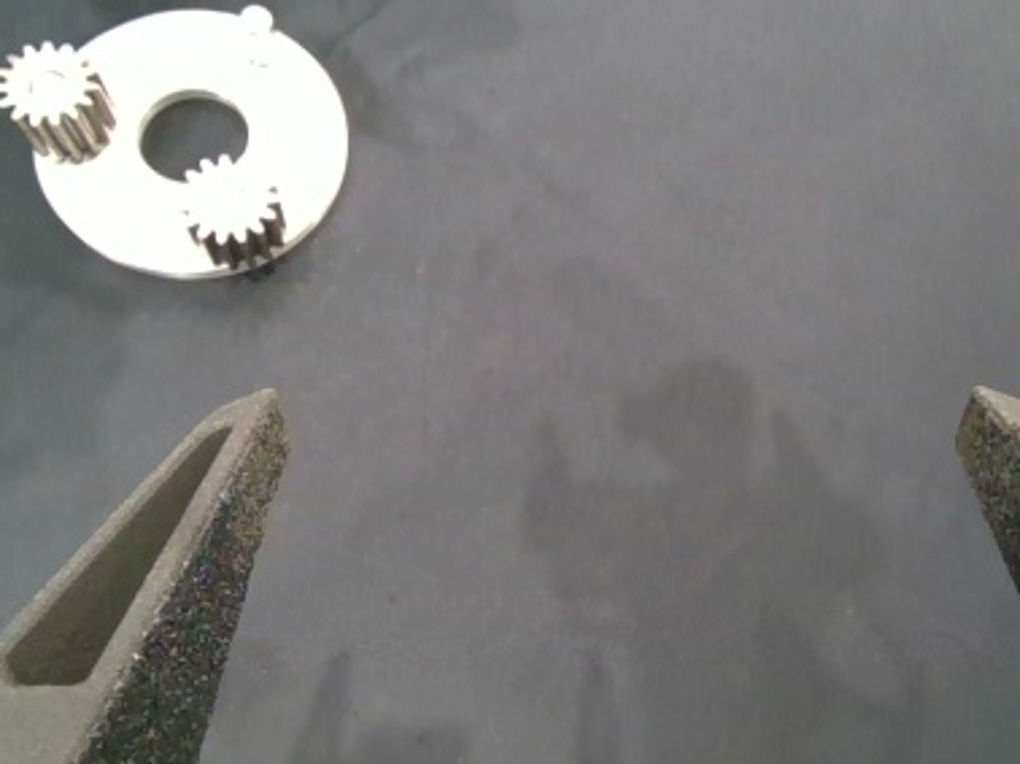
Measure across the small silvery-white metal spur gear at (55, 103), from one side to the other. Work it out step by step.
True size ≈ 4.0 cm
Edges: (20, 131), (94, 73)
Apparent size = √((94 - 20)² + (131 - 73)²) = 94 px
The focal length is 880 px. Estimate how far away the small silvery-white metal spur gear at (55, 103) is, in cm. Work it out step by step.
Depth = focal length · true size / apparent size = 880 · 4.0 / 94 = 37.4 cm
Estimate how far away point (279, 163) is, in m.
0.40
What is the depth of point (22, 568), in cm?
35.2
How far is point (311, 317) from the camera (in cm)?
39.4
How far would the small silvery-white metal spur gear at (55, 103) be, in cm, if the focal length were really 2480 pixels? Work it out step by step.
Depth = focal length · true size / apparent size = 2480 · 4.0 / 94 = 105.5 cm
